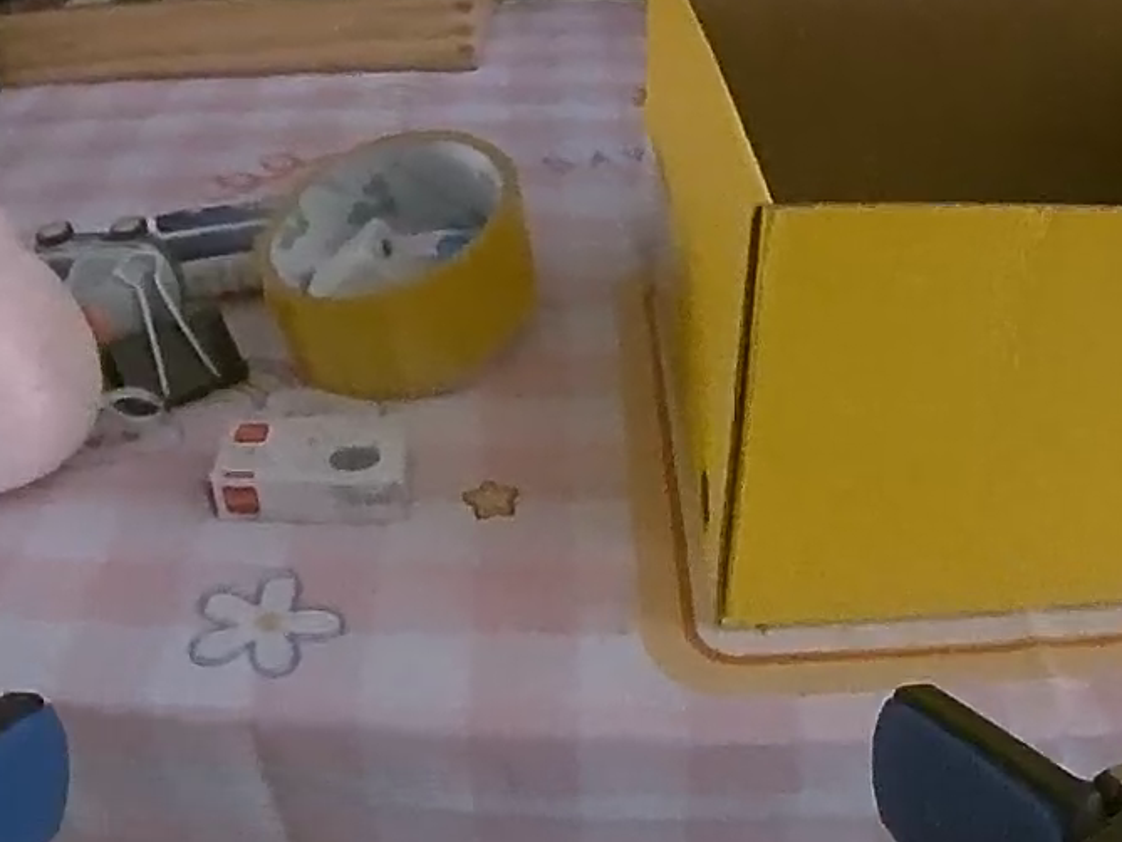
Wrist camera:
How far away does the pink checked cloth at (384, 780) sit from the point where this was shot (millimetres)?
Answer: Approx. 294 millimetres.
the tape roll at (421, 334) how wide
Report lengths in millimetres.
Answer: Approx. 84 millimetres.
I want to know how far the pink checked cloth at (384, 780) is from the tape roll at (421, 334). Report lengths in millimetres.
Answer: Approx. 143 millimetres.
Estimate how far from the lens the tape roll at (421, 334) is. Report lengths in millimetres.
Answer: Approx. 382 millimetres.
